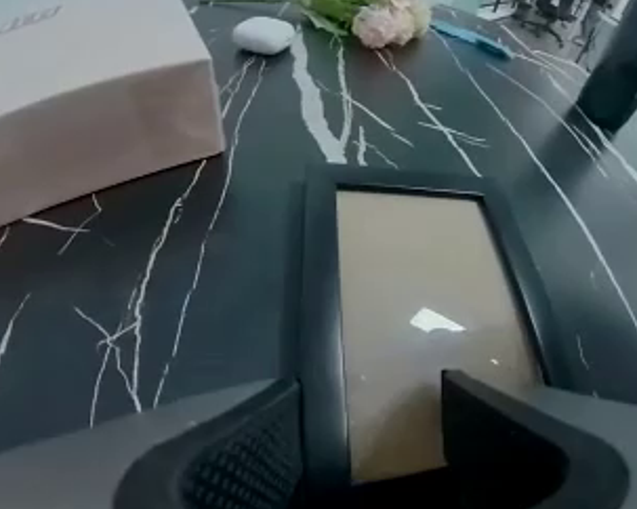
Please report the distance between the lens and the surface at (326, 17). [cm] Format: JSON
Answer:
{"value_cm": 29}
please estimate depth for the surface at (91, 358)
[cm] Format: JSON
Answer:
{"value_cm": 11}
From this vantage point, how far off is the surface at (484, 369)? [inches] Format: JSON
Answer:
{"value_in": 5}
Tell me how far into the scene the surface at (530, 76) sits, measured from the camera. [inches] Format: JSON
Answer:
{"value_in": 12}
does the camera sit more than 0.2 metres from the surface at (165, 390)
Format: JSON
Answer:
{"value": false}
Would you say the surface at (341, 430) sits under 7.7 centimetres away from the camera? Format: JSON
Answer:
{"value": false}
